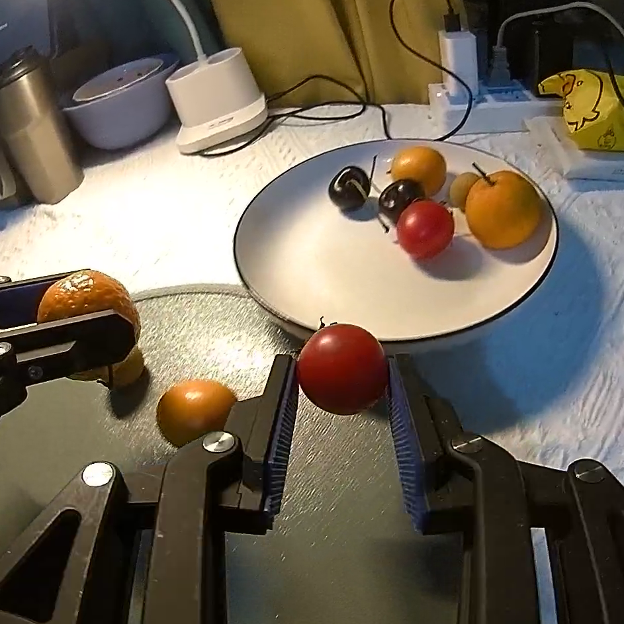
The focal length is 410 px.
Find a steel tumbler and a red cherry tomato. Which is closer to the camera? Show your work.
Steel tumbler: pixel (29, 131), depth: about 30.6 cm
Red cherry tomato: pixel (341, 367), depth: about 11.1 cm
Comparison: 11.1 < 30.6
Closer to the camera: red cherry tomato
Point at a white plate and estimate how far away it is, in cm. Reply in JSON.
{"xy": [347, 290], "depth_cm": 21.4}
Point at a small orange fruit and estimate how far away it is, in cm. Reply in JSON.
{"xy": [194, 409], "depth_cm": 14.6}
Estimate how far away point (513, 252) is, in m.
0.21
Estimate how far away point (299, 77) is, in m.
0.42
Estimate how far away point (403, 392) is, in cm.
9.8
